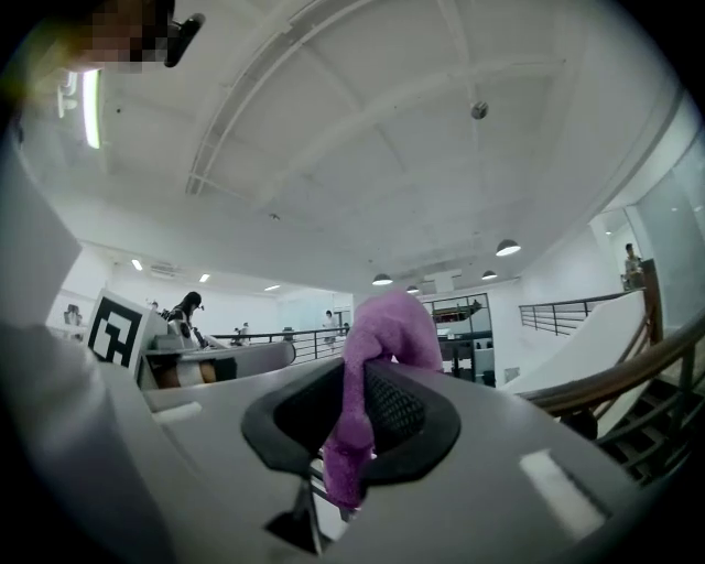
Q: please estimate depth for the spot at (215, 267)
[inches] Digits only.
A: 91.6
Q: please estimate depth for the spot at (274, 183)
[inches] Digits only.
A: 95.7
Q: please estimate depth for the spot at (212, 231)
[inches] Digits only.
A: 89.4
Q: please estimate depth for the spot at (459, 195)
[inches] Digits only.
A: 116.9
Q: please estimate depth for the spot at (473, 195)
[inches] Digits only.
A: 114.7
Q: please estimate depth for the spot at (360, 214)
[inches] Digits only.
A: 143.4
